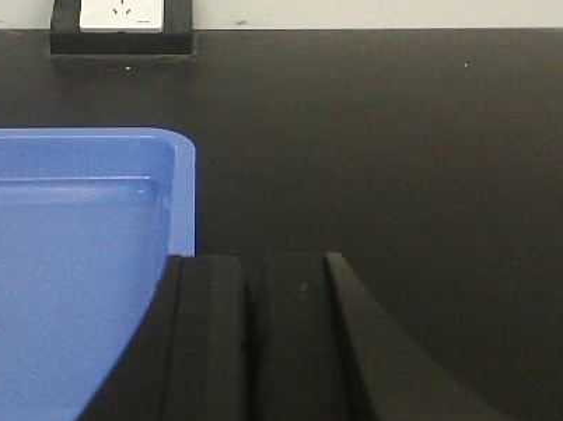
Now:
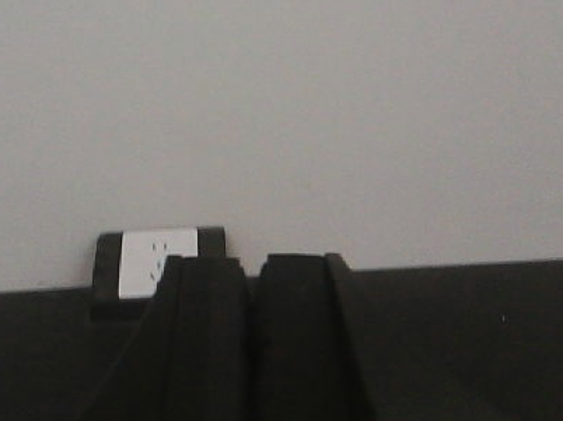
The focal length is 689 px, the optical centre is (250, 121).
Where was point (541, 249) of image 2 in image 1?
[515, 13]
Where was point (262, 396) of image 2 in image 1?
on the gripper
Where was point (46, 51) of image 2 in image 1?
out of view
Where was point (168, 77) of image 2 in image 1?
out of view
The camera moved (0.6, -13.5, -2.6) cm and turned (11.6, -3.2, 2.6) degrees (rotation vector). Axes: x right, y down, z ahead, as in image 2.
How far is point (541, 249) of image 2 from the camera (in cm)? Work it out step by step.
In image 1: (515, 13)
Lens distortion: small
Corrected for the turn = (515, 13) rotated by (-11.6, 3.2, -2.6) degrees = (554, 140)
Parallax in y = 140 - 249 = -109 px
Pixels from centre = 140 - 121 = 19 px
Depth = (focal length * move down - pixels from centre * move ahead) / parallax = (689 * (-13.5) - 19 * (-2.6)) / (-109) = (-9301.5 - (-49.4)) / (-109) = -9252.1 / (-109) = 84.9 cm
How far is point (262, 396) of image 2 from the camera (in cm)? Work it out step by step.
In image 1: it moves with the camera, so can't triangulate
Depth by eye ≈ 8.5 cm
